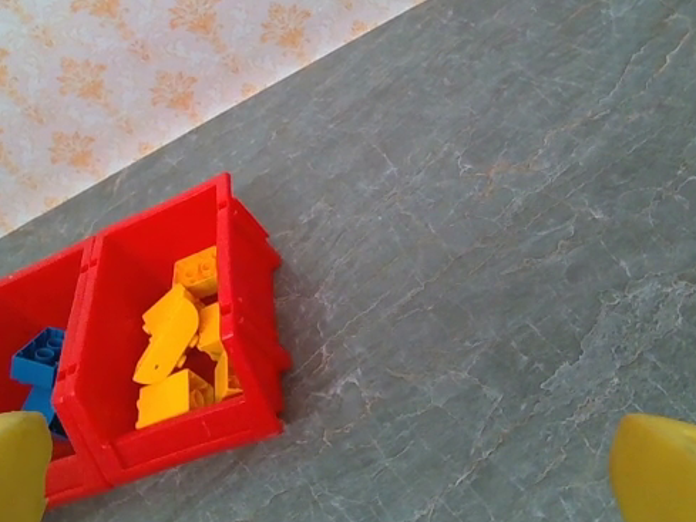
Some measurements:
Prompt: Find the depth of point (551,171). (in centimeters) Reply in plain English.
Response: It's roughly 38.0 cm from the lens.

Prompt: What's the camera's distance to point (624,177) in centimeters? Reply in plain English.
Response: The camera is 35.5 cm from point (624,177).

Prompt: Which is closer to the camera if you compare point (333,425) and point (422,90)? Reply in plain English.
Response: Point (333,425) is closest.

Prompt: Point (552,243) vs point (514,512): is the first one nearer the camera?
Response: no

